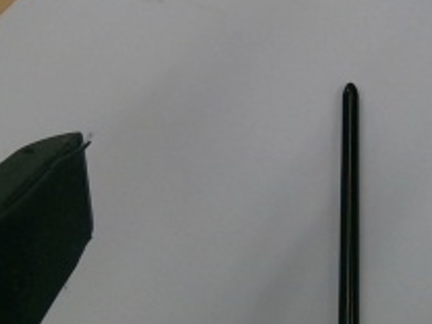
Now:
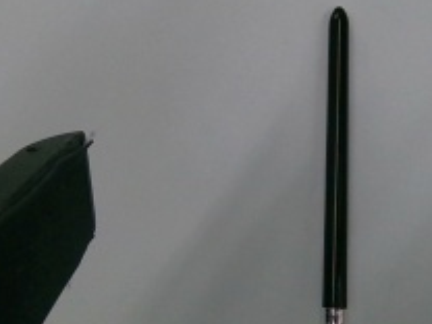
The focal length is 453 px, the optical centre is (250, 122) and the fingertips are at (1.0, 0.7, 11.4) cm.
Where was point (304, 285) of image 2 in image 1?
[321, 315]
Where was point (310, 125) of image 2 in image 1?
[326, 177]
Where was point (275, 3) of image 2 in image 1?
[297, 80]
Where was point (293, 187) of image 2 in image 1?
[312, 227]
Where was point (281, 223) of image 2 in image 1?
[302, 258]
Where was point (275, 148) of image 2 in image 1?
[296, 195]
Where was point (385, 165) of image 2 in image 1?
[392, 209]
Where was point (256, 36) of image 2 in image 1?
[282, 107]
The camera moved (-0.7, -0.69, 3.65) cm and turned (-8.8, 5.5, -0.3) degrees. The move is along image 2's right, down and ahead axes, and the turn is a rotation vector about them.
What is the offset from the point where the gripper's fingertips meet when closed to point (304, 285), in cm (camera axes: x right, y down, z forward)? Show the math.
Same point in image 1: (321, 315)
Lens distortion: small
Corrected for the turn = (321, 315) rotated by (8.8, -5.5, 0.3) degrees = (274, 236)
Parallax in y = 236 − 285 = -49 px
Pixels from centre = 236 − 122 = 114 px
Depth = (focal length × move down − pixels from centre × move ahead) ÷ parallax = (453 × (-0.69) − 114 × 3.65) ÷ (-49) = (-312.57 − 416.1) ÷ (-49) = -728.67 ÷ (-49) = 14.9 cm
Right of the camera = (x − centre x) × depth ÷ focal length = (304 − 250) × 14.9 ÷ 453 = 1.8 cm
Down from the camera = (y − centre y) × depth ÷ focal length = (285 − 122) × 14.9 ÷ 453 = 5.4 cm
Offset = (right, down, depth) − fingertips = (1.8, 5.4, 14.9) − (1.0, 0.7, 11.4) = (0.8, 4.7, 3.5) cm
Would the fingertips close on that exact spot? no
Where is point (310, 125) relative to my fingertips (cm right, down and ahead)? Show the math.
Same point in image 1: (326, 177)
Lens distortion: small
Corrected for the turn = (326, 177) rotated by (8.8, -5.5, 0.3) degrees = (281, 107)
Parallax in x = 281 − 310 = -29 px
Pixels from centre = 281 − 250 = 31 px
Depth = (focal length × move right − pixels from centre × move ahead) ÷ parallax = (453 × (-0.7) − 31 × 3.65) ÷ (-29) = (-317.1 − 113.15) ÷ (-29) = -430.25 ÷ (-29) = 14.8 cm
Right of the camera = (x − centre x) × depth ÷ focal length = (310 − 250) × 14.8 ÷ 453 = 2.0 cm
Down from the camera = (y − centre y) × depth ÷ focal length = (125 − 122) × 14.8 ÷ 453 = 0.1 cm
Offset = (right, down, depth) − fingertips = (2.0, 0.1, 14.8) − (1.0, 0.7, 11.4) = (1.0, -0.6, 3.4) cm
Would the fingertips close on that exact spot? no
